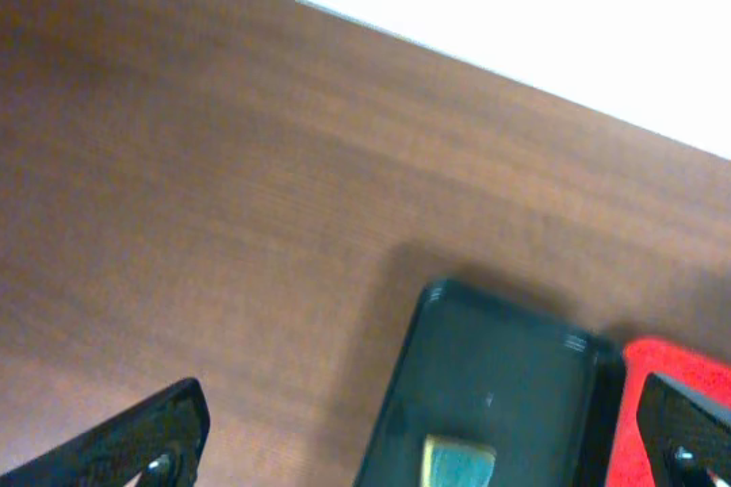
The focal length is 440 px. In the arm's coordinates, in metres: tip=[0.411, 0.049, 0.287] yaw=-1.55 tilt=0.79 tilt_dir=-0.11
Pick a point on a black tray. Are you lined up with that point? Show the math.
Black tray: pixel (493, 379)
Going straight down, the gripper lands at: (376, 394)
Offset right in the image ≈ 0.103 m
Offset up in the image ≈ 0.014 m
Image right, in the arm's axes = (cos(yaw), sin(yaw)) = (cos(-1.55), sin(-1.55)) = (0.021, -1.000)
Image up, in the arm's axes = (-sin(yaw), cos(yaw)) = (1.000, 0.021)
Move = offset right × image right + offset up × image up = 0.103 × (0.021, -1.000) + 0.014 × (1.000, 0.021) = (0.016, -0.103) m
Target = tip + move = (0.411, 0.049) + (0.016, -0.103) = (0.427, -0.054) m
Length of the move = √(0.016² + (-0.103)²) = 0.104 m
Lined up (within 0.02 m)? 0.104 ≥ 0.02, so no
